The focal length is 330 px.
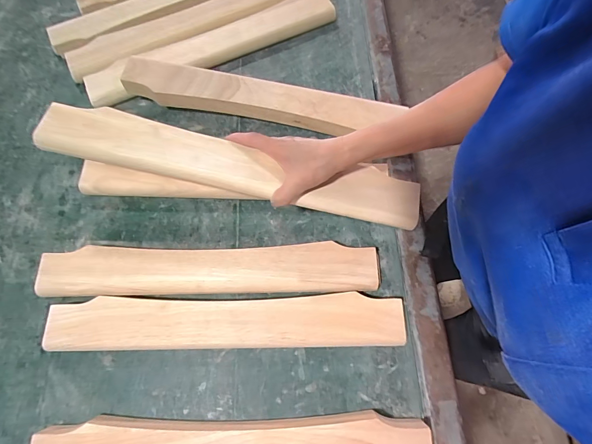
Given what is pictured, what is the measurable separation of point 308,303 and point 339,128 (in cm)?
29.3

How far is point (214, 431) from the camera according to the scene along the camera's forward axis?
406 millimetres

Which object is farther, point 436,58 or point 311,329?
point 436,58

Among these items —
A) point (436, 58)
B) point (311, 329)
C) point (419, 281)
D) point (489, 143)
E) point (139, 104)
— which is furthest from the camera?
point (436, 58)

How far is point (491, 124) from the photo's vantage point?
0.214m

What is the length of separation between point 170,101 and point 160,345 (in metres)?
0.391

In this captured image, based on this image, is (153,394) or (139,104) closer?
(153,394)

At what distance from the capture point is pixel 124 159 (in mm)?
410

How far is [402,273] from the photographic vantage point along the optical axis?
49.6 cm

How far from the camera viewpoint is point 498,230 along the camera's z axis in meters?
0.209

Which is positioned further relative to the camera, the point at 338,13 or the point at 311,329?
the point at 338,13

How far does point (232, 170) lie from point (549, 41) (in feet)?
1.066

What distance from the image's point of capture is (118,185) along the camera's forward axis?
51.7 centimetres

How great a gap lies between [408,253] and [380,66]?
0.374 m

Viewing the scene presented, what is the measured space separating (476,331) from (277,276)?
33.2 centimetres

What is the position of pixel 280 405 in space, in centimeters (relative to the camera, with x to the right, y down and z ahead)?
(-2.0, 24.5, 43.9)

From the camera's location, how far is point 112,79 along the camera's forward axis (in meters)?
0.586

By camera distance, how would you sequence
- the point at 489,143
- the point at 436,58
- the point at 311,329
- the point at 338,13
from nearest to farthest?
the point at 489,143 < the point at 311,329 < the point at 338,13 < the point at 436,58

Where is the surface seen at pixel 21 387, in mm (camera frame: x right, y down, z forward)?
(-377, 228, 451)

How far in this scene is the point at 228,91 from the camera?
549mm

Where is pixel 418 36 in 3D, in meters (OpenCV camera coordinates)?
(0.571, -0.866, 1.535)

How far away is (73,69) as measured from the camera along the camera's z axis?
59.7cm

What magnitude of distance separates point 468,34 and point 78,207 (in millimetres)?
1769
